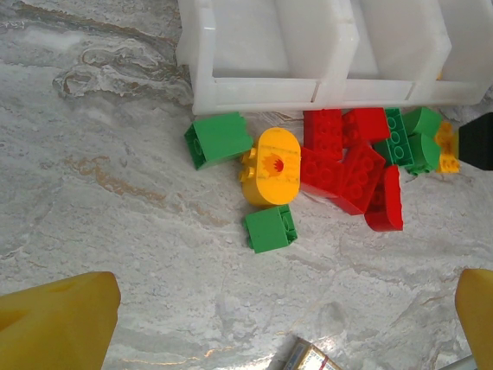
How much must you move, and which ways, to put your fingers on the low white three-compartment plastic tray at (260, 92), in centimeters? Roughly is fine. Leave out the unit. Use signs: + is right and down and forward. [-2, -1, 20]
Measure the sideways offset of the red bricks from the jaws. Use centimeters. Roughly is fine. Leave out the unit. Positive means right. 6
